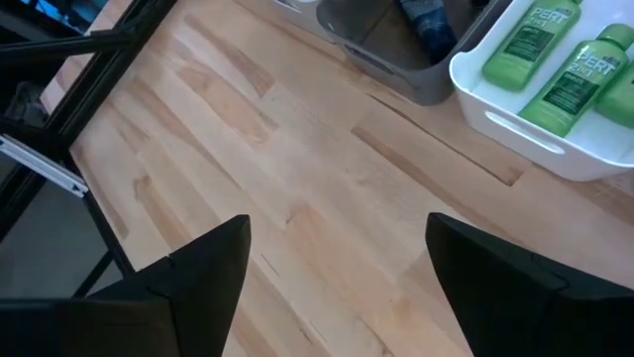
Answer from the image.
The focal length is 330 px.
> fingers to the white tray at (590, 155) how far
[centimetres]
18.0
